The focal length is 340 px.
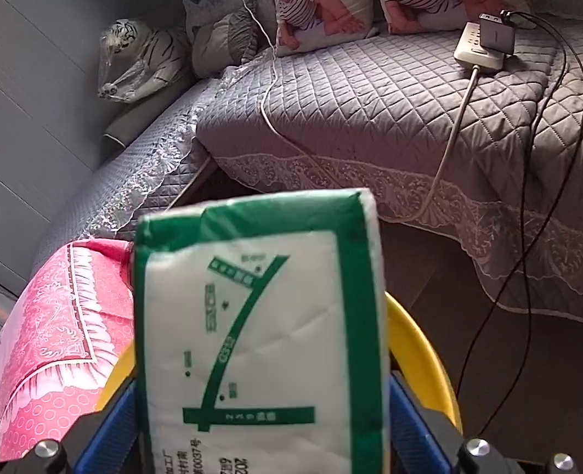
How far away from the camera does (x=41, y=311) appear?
0.407 metres

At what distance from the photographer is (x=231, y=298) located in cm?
9.5

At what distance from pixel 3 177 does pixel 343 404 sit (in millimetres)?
2121

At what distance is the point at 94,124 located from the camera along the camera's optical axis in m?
1.664

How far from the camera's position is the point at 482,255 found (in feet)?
1.388

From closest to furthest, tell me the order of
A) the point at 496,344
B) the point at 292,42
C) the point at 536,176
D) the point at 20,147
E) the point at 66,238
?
1. the point at 536,176
2. the point at 496,344
3. the point at 292,42
4. the point at 66,238
5. the point at 20,147

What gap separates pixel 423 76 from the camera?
484 millimetres

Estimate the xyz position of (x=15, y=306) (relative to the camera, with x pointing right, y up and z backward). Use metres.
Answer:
(-0.579, -0.123, -0.524)

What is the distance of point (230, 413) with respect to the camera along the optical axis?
0.085 m

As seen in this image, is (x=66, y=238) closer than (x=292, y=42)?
No

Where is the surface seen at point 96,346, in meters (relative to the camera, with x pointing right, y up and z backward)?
(-0.260, -0.139, -0.378)

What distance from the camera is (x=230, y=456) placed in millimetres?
81

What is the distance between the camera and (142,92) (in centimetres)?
154.9

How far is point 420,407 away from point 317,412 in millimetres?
32

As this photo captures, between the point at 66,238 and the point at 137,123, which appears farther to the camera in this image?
the point at 137,123

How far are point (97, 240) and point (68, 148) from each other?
1.371 metres

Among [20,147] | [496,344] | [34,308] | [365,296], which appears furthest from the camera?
[20,147]

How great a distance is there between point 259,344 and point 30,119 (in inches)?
82.20

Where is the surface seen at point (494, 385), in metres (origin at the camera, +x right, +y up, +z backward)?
(0.350, -0.231, -0.451)

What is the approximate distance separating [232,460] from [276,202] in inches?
3.08

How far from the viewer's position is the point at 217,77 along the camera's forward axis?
4.604 feet

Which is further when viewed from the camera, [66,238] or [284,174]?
[66,238]

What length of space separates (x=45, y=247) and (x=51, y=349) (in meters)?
1.366
